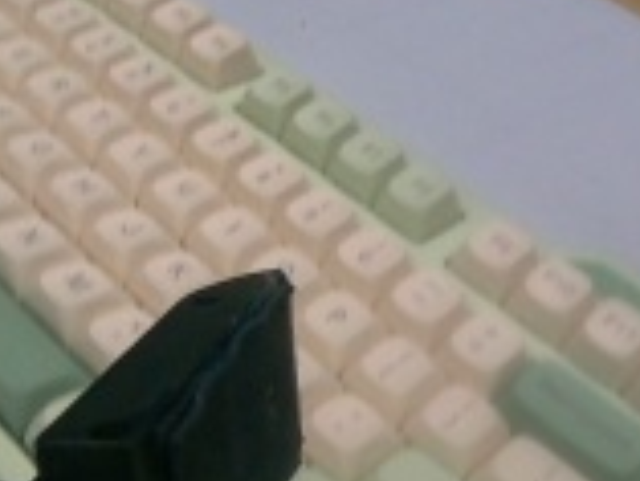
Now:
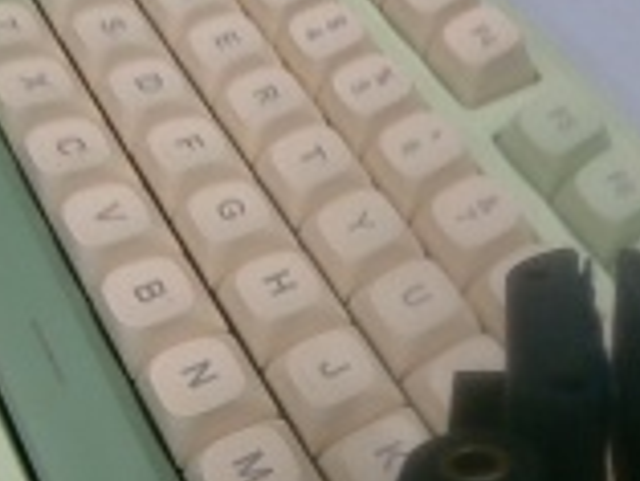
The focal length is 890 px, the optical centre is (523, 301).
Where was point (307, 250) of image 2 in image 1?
[99, 168]
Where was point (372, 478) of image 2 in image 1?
[168, 285]
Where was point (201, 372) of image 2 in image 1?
[33, 234]
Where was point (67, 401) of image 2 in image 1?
out of view
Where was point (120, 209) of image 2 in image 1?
out of view
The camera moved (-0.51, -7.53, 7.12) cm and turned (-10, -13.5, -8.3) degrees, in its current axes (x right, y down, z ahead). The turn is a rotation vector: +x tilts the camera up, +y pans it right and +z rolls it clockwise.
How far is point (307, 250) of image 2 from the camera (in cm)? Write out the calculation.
In image 1: (99, 168)
Lens distortion: small
Corrected for the turn = (99, 168) rotated by (10, 13.5, 8.3) degrees = (354, -24)
Disparity in y = -24 − 250 = -274 px
Pixels from centre = -24 − 301 = -325 px
Depth = (focal length × move down − pixels from centre × move ahead) ÷ disparity = (890 × (-7.53) − (-325) × 7.12) ÷ (-274) = (-6701.7 − (-2314)) ÷ (-274) = -4387.7 ÷ (-274) = 16.0 cm
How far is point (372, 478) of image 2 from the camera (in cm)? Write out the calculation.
In image 1: (168, 285)
Lens distortion: small
Corrected for the turn = (168, 285) rotated by (10, 13.5, 8.3) degrees = (405, 99)
Disparity in y = 99 − 478 = -379 px
Pixels from centre = 99 − 301 = -202 px
Depth = (focal length × move down − pixels from centre × move ahead) ÷ disparity = (890 × (-7.53) − (-202) × 7.12) ÷ (-379) = (-6701.7 − (-1438.24)) ÷ (-379) = -5263.46 ÷ (-379) = 13.9 cm
